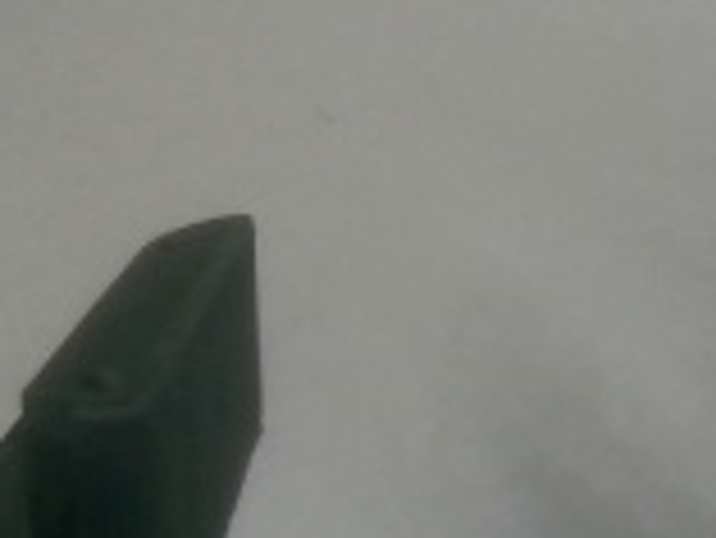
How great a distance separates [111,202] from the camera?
0.715ft

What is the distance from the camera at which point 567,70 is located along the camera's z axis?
0.208m

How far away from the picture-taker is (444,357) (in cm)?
17.8

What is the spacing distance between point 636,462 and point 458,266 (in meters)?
0.050

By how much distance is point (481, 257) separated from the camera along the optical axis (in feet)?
0.615

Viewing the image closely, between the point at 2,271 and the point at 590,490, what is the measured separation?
0.130 m

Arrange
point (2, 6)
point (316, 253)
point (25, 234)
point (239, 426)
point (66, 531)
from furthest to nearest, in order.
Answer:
point (2, 6) → point (25, 234) → point (316, 253) → point (239, 426) → point (66, 531)

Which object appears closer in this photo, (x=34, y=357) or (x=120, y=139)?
(x=34, y=357)

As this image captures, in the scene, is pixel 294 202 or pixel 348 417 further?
pixel 294 202

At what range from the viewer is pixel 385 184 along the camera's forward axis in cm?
20.3

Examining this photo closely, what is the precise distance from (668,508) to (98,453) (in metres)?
0.109

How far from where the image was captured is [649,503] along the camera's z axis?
6.08 inches

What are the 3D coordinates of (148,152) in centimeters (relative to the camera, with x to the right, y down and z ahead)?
(-4.6, -2.6, 22.4)

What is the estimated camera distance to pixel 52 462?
0.231ft

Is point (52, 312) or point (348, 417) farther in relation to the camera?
point (52, 312)

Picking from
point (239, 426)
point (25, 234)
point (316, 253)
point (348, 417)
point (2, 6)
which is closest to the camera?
point (239, 426)

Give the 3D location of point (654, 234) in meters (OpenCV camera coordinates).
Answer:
(0.056, -0.006, 0.181)

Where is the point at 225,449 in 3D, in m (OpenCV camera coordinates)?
(-0.011, 0.016, 0.089)

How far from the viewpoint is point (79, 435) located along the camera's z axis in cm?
7.0

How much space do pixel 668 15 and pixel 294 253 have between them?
97mm

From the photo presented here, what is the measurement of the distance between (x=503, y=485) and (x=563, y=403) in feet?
0.057

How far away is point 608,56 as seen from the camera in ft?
0.681
